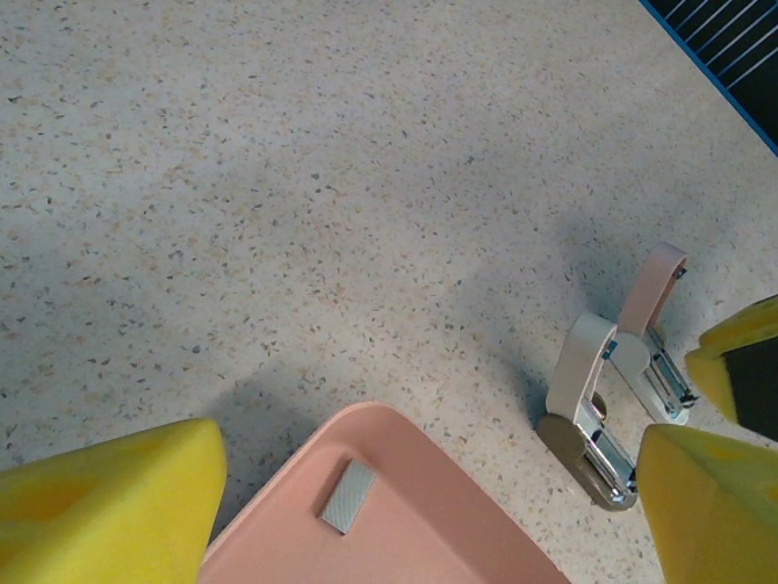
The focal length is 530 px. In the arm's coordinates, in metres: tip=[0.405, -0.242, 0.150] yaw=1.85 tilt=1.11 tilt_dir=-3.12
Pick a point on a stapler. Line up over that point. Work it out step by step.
Stapler: at (575, 433)
Going straight down, the gripper lands at: (267, 524)
Offset right in the image ~ 0.135 m
Offset up in the image ~ 0.044 m
Image right, in the arm's axes = (cos(yaw), sin(yaw)) = (cos(1.85), sin(1.85)) = (-0.276, 0.961)
Image up, in the arm's axes = (-sin(yaw), cos(yaw)) = (-0.961, -0.276)
Move = offset right * image right + offset up * image up = 0.135 * (-0.276, 0.961) + 0.044 * (-0.961, -0.276) = (-0.080, 0.118) m
New position = tip + move = (0.405, -0.242) + (-0.080, 0.118) = (0.325, -0.124) m
Length of the move = sqrt((-0.080)**2 + 0.118**2) = 0.143 m
Lined up before the move (within 0.02 m)? 0.143 >= 0.02, so no
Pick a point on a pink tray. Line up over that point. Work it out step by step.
Pink tray: at (427, 526)
Going straight down, the gripper lands at: (267, 524)
Offset right in the image ~ 0.066 m
Offset up in the image ~ 0.003 m
Image right, in the arm's axes = (cos(yaw), sin(yaw)) = (cos(1.85), sin(1.85)) = (-0.276, 0.961)
Image up, in the arm's axes = (-sin(yaw), cos(yaw)) = (-0.961, -0.276)
Move = offset right * image right + offset up * image up = 0.066 * (-0.276, 0.961) + 0.003 * (-0.961, -0.276) = (-0.021, 0.063) m
New position = tip + move = (0.405, -0.242) + (-0.021, 0.063) = (0.384, -0.179) m
Length of the move = sqrt((-0.021)**2 + 0.063**2) = 0.066 m
Lined up before the move (within 0.02 m)? 0.066 >= 0.02, so no
